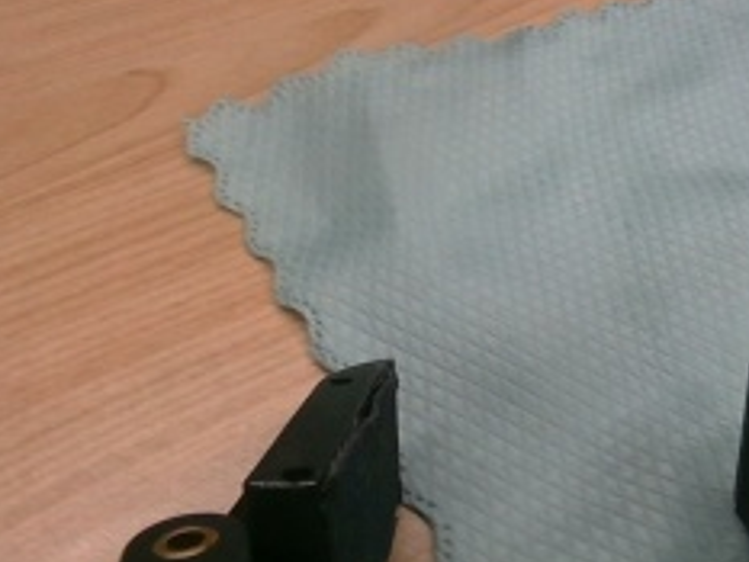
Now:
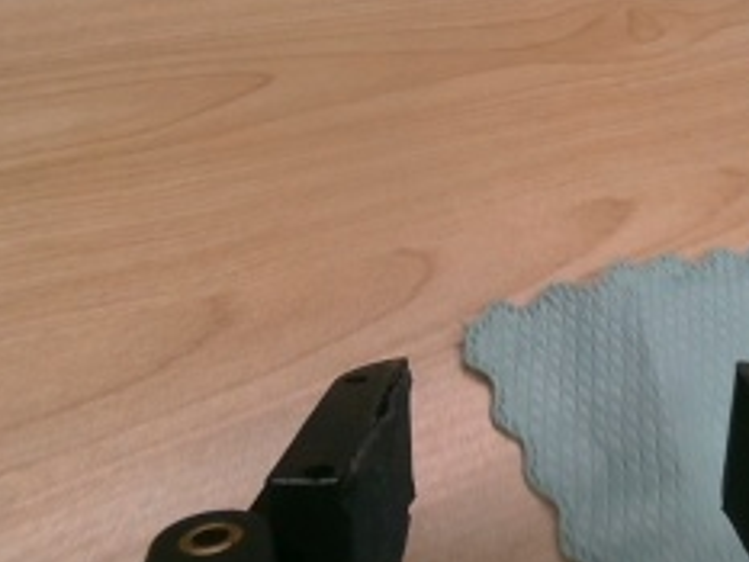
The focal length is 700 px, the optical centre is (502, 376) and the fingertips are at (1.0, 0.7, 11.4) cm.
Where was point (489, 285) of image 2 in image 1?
[222, 92]
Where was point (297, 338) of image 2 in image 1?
[17, 153]
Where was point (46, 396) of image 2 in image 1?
out of view
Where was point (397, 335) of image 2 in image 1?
[123, 141]
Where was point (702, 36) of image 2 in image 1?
out of view
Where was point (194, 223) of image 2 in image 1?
out of view
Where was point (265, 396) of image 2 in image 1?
out of view
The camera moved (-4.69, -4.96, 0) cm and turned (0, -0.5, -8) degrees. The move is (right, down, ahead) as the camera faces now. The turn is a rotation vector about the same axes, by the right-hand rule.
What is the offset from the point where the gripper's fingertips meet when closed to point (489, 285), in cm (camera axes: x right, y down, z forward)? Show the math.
Match in image 1: (222, 92)
Lens distortion: small
Without the rotation = (222, 92) rotated by (0, 0.5, 8) degrees = (271, 57)
Disparity in y = 57 - 285 = -228 px
Pixels from centre = 57 - 376 = -319 px
Depth = (focal length * move down - pixels from centre * move ahead) / disparity = (700 * (-4.96) - (-319) * 0) / (-228) = (-3472 - 0) / (-228) = -3472 / (-228) = 15.2 cm
Right of the camera = (x - centre x) * depth / focal length = (489 - 502) * 15.2 / 700 = -0.3 cm
Down from the camera = (y - centre y) * depth / focal length = (285 - 376) * 15.2 / 700 = -2.0 cm
Offset = (right, down, depth) - fingertips = (-0.3, -2.0, 15.2) - (1.0, 0.7, 11.4) = (-1.3, -2.7, 3.8) cm
Would closing now pinch that exact spot? no
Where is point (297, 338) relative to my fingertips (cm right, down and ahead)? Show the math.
Match in image 1: (17, 153)
Lens distortion: small
Without the rotation = (17, 153) rotated by (0, 0.5, 8) degrees = (61, 90)
Disparity in y = 90 - 338 = -248 px
Pixels from centre = 90 - 376 = -286 px
Depth = (focal length * move down - pixels from centre * move ahead) / disparity = (700 * (-4.96) - (-286) * 0) / (-248) = (-3472 - 0) / (-248) = -3472 / (-248) = 14.0 cm
Right of the camera = (x - centre x) * depth / focal length = (297 - 502) * 14.0 / 700 = -4.1 cm
Down from the camera = (y - centre y) * depth / focal length = (338 - 376) * 14.0 / 700 = -0.8 cm
Offset = (right, down, depth) - fingertips = (-4.1, -0.8, 14.0) - (1.0, 0.7, 11.4) = (-5.1, -1.5, 2.6) cm
Would closing now pinch that exact spot? no
